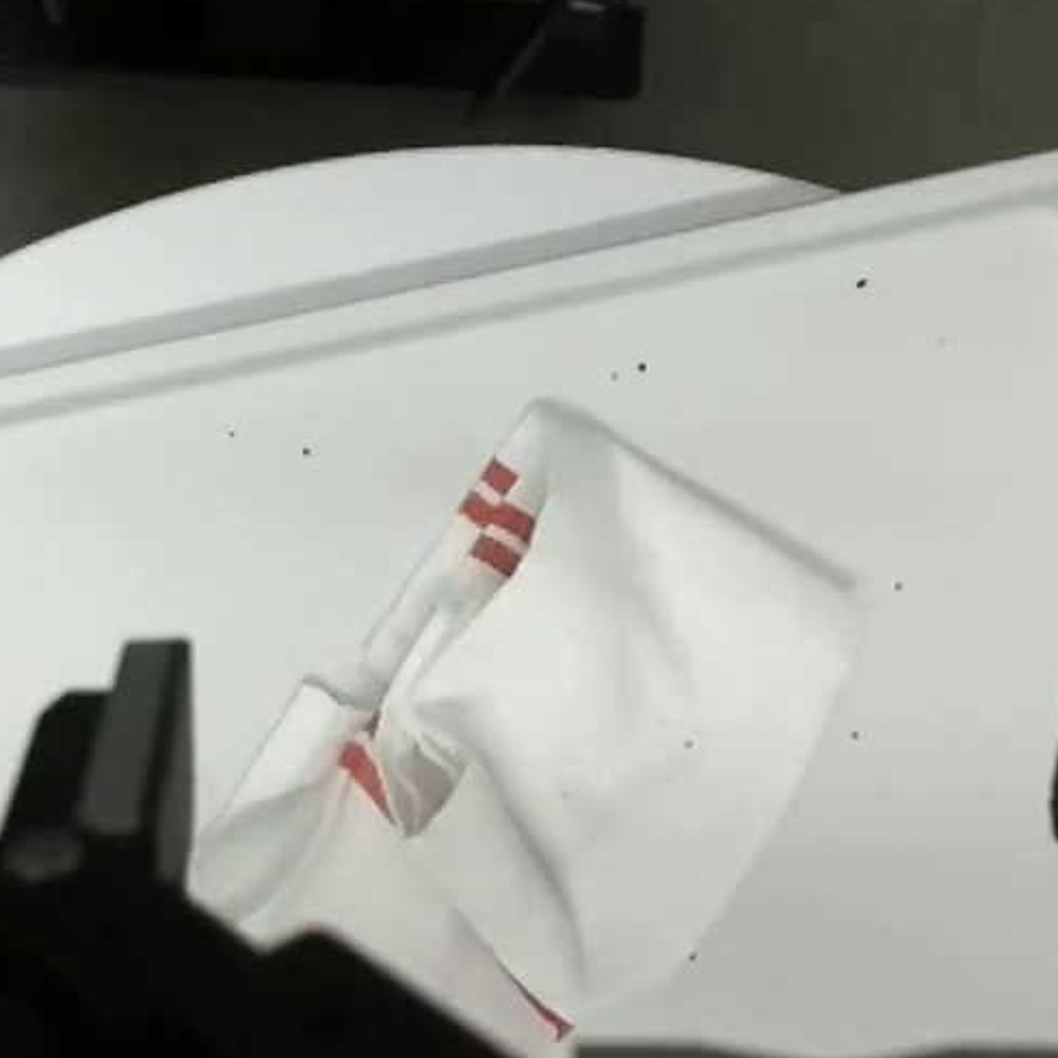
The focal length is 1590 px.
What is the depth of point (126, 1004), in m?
0.099
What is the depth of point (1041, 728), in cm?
60.9
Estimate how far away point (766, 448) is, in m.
0.598
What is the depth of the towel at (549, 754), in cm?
58.9
